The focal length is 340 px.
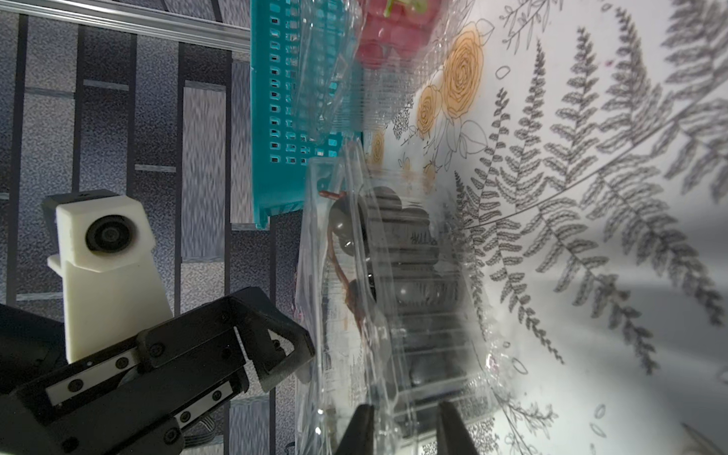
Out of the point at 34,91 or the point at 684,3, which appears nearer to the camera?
the point at 684,3

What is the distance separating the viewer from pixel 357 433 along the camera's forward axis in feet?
0.269

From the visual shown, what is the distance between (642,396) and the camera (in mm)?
77

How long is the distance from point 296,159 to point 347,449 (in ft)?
0.899

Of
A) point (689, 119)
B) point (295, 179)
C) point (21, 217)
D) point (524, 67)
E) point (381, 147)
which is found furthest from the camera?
point (21, 217)

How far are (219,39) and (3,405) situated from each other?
0.789 metres

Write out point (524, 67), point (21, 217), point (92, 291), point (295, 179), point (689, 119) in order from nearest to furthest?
point (689, 119) < point (524, 67) < point (92, 291) < point (295, 179) < point (21, 217)

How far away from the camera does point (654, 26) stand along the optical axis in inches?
2.97

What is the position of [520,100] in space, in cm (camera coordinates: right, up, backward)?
(6.0, 4.5, -12.2)

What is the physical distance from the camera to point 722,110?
62 millimetres

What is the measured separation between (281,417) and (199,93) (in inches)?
27.58

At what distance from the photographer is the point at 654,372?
0.244 ft

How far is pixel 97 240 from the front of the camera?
191mm

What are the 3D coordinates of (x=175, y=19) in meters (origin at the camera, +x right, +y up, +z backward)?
(-0.385, 0.402, -0.746)

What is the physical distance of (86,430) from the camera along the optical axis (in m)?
0.181

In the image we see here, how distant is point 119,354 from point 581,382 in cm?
23.0

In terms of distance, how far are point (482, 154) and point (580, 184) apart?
0.055 m

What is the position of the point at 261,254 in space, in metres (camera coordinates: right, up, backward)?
(-0.229, -0.057, -0.794)

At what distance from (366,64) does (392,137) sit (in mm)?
66

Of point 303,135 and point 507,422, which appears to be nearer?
point 507,422

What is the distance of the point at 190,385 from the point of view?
0.217 m

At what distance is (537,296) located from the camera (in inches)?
4.45

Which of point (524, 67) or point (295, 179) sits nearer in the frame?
point (524, 67)
